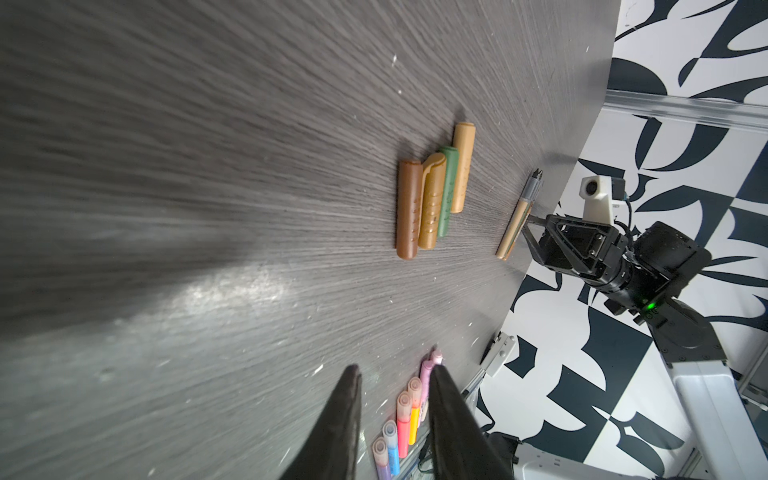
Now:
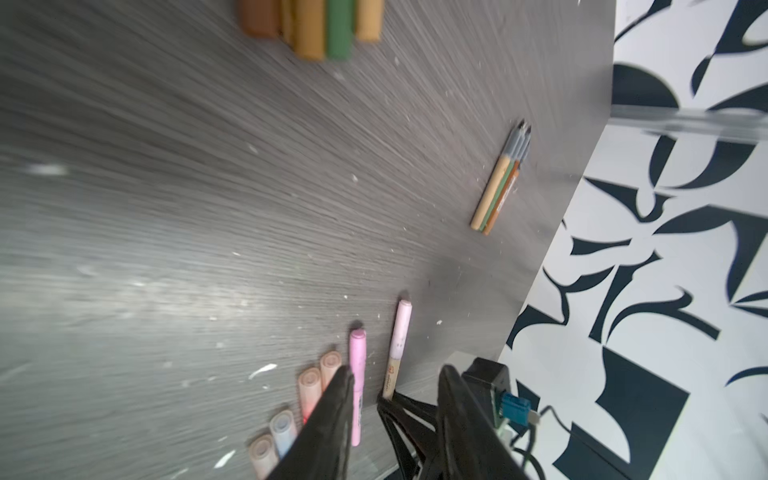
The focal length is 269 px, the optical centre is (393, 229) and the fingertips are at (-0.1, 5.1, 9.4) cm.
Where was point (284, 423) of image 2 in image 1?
[391, 429]
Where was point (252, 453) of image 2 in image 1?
[374, 448]
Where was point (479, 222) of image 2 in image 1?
[503, 253]
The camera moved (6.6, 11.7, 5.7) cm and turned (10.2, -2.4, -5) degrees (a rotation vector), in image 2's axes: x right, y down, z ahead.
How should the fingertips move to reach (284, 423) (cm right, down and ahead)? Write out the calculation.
In image 1: (391, 429)
Lens distortion: small
Corrected for the turn = (391, 429) rotated by (-10.2, 2.4, 5) degrees = (380, 515)
Disparity in x = 380 - 284 = 96 px
Pixels from centre = 380 - 393 = -13 px
Depth = (focal length * move right - pixels from centre * move ahead) / disparity = (269 * 6.6 - (-13) * 5.7) / 96 = (1775.4 - (-74.1)) / 96 = 1849.5 / 96 = 19.3 cm
Right of the camera: about -7.9 cm
Down from the camera: about 13.1 cm
From the fingertips = (right, down, depth) - fingertips = (-7.9, 13.1, 19.3) - (-0.1, 5.1, 9.4) = (-7.8, 8.0, 9.9) cm
Is that point where the fingertips would close? no
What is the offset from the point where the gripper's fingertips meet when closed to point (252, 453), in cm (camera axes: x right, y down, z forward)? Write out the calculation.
In image 1: (374, 448)
Lens distortion: small
Corrected for the turn = (374, 448) rotated by (-10.2, 2.4, 5) degrees = (358, 538)
Disparity in x = 358 - 252 = 106 px
Pixels from centre = 358 - 393 = -35 px
Depth = (focal length * move right - pixels from centre * move ahead) / disparity = (269 * 6.6 - (-35) * 5.7) / 106 = (1775.4 - (-199.5)) / 106 = 1974.9 / 106 = 18.6 cm
Right of the camera: about -9.8 cm
Down from the camera: about 14.5 cm
From the fingertips = (right, down, depth) - fingertips = (-9.8, 14.5, 18.6) - (-0.1, 5.1, 9.4) = (-9.7, 9.4, 9.2) cm
Is that point where the fingertips would close? no
